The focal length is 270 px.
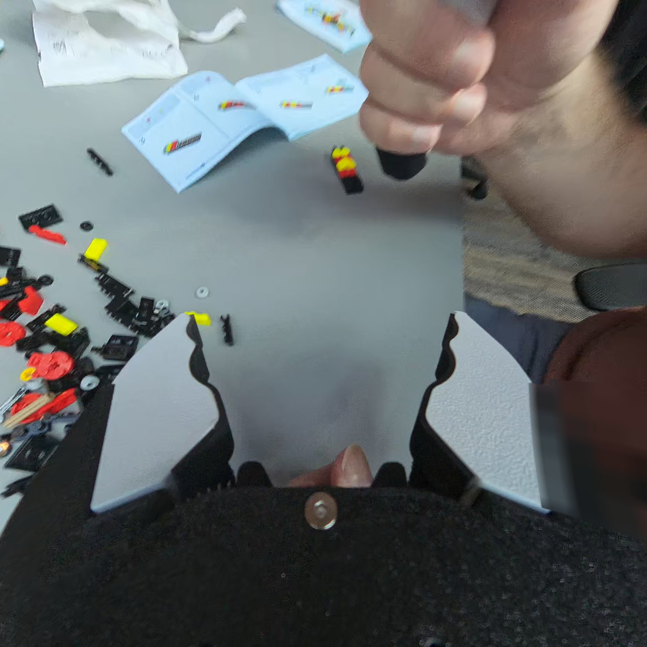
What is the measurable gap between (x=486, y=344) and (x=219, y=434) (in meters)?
0.091

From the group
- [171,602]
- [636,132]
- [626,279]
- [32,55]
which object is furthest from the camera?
[626,279]

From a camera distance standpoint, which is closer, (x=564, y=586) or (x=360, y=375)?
(x=564, y=586)

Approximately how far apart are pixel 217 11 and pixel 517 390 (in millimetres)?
573

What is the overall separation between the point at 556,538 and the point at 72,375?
222mm

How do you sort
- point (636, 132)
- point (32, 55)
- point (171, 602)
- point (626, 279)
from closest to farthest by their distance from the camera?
point (171, 602)
point (636, 132)
point (32, 55)
point (626, 279)

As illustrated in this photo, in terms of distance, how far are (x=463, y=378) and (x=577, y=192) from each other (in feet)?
0.680

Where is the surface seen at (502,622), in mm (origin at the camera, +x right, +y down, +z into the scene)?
(25, 42, 38)

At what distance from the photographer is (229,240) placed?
222 mm

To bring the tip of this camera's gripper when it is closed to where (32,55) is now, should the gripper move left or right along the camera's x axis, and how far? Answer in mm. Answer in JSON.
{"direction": "left", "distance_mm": 318}

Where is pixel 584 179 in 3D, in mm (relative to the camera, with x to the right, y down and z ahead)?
(178, -98, 185)

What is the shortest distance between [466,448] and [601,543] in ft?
0.080

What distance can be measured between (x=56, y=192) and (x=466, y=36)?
0.300 metres

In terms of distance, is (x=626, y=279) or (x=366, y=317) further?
(x=626, y=279)

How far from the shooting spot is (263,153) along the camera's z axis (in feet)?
0.880

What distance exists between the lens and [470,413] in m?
0.072

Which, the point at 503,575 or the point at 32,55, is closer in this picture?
the point at 503,575

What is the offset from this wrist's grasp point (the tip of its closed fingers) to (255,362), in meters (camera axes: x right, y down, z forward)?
(-0.046, 0.036, 0.040)

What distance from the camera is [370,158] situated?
281mm

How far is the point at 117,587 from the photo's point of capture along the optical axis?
1.59 inches

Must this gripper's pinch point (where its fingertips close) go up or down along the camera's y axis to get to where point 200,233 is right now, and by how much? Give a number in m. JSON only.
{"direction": "up", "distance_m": 0.065}

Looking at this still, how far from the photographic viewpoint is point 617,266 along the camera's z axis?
1.186 ft

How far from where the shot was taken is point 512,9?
105mm

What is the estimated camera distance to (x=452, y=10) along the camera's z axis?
0.320 feet

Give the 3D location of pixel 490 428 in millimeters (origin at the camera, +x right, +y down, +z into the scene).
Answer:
(42, 26, 68)

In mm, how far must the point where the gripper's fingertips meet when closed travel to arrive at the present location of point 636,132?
231

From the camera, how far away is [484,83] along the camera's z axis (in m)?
0.135
